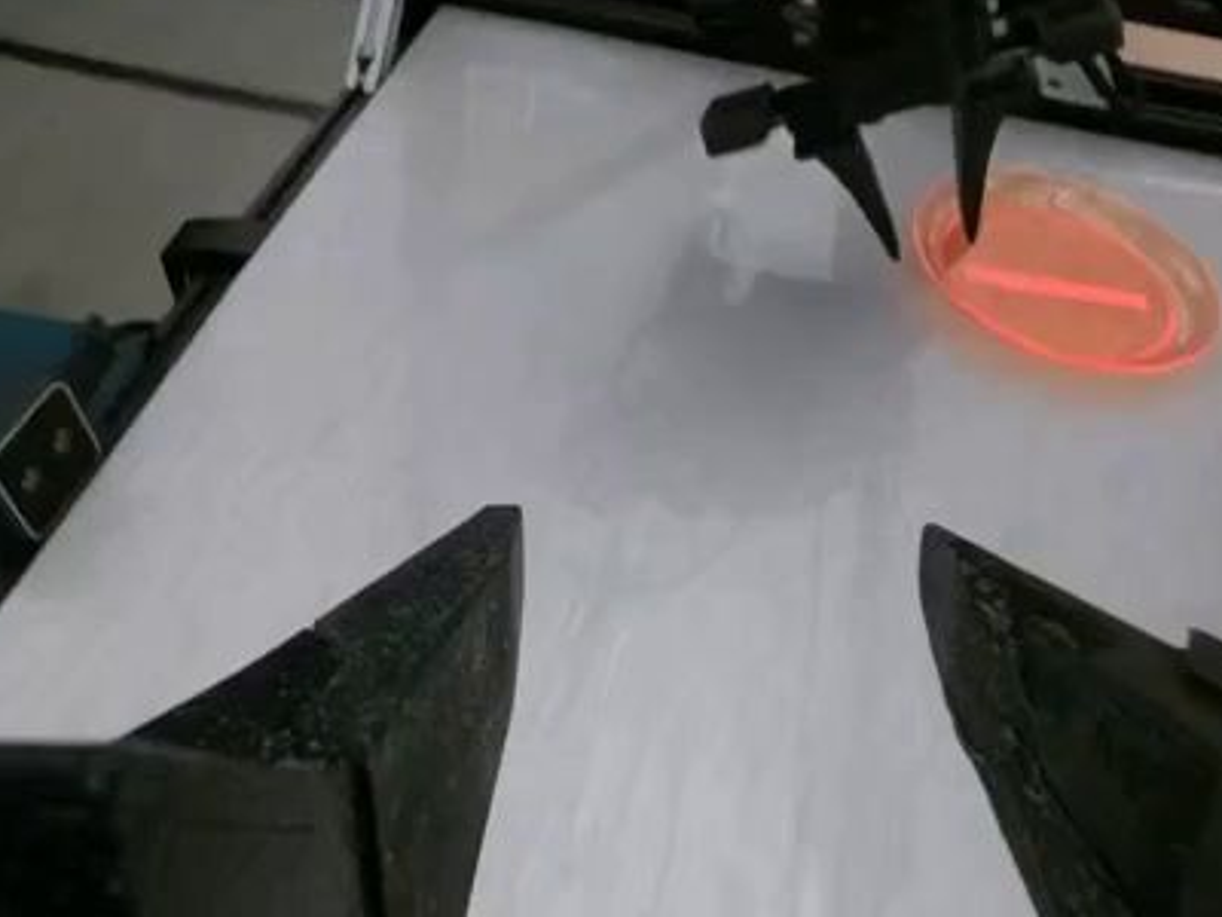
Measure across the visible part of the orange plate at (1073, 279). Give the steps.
Actual size ≈ 15.2 cm
Opposite edges: (926, 201), (1211, 343)
Size in the image = √((1211 - 926)² + (343 - 201)²) = 318 px
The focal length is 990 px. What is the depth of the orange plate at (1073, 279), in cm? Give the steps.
Distance = focal length · actual size / size in the image = 990 · 15.2 / 318 = 47.3 cm
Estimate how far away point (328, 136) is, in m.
0.528
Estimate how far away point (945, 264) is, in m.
0.493
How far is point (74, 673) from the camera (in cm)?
30.5
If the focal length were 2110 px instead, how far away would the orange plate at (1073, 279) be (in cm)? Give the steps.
Distance = focal length · actual size / size in the image = 2110 · 15.2 / 318 = 100.9 cm
